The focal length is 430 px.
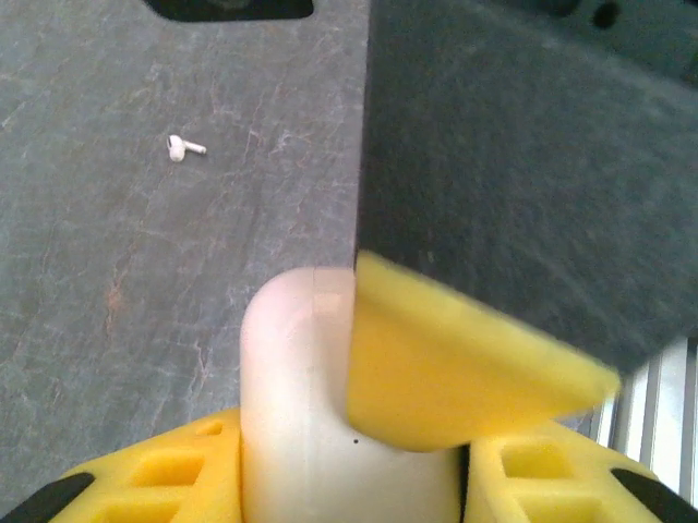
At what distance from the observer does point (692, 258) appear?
0.131 feet

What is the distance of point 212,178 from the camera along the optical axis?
0.378 metres

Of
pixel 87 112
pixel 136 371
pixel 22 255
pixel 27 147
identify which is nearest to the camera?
pixel 136 371

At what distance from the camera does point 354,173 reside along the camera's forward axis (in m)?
0.400

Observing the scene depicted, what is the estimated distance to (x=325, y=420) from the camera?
0.071 meters

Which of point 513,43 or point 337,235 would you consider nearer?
point 513,43

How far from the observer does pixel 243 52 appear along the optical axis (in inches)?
18.19

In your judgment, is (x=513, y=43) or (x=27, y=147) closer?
(x=513, y=43)

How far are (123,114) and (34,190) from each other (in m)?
0.105

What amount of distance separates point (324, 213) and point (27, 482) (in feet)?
0.899

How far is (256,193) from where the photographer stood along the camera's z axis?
0.377 m

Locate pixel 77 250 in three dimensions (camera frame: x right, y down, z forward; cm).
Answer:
(-20.6, -1.0, 33.0)

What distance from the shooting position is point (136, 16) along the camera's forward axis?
1.539 ft

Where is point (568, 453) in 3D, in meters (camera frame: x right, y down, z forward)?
(0.035, 0.029, 0.065)

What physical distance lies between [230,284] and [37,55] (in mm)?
325

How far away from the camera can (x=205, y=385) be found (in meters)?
0.295

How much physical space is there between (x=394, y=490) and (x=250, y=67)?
46.7 cm

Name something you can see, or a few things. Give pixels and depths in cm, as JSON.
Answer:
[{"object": "closed white charging case", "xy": [292, 381], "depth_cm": 7.2}]
